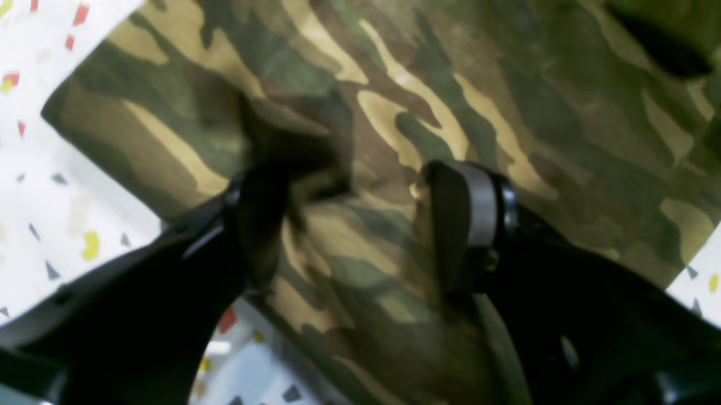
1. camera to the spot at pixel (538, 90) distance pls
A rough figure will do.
12 cm
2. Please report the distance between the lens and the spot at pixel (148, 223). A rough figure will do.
12 cm
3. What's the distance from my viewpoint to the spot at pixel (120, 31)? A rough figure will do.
11 cm
